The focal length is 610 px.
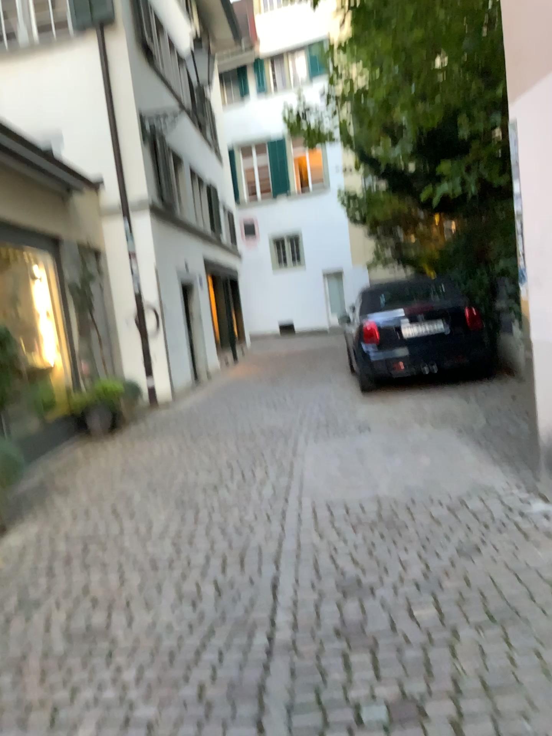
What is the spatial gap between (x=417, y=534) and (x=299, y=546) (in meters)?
0.61

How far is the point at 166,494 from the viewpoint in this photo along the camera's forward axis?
4316 mm

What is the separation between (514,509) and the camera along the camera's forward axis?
3.31 metres

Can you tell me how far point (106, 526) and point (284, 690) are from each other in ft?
6.68

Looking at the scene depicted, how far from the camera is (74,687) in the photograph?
7.13 feet

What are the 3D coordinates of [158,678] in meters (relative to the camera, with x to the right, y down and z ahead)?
(-0.41, 1.13, 2.18)

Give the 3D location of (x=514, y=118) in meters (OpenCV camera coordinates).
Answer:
(1.27, -1.28, 3.26)

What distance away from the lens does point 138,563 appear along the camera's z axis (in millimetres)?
3197

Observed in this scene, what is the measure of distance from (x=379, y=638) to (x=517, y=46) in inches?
112

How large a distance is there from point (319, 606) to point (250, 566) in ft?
1.84

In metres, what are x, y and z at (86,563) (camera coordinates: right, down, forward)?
(-1.00, 1.08, 3.26)

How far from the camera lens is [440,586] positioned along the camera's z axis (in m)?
2.59

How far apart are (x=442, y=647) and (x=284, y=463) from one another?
2.78 m

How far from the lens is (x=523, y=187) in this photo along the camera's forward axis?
3229mm

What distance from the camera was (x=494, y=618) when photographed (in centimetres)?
230

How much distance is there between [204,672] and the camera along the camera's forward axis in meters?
2.19

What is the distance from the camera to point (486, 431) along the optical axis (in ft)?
16.3
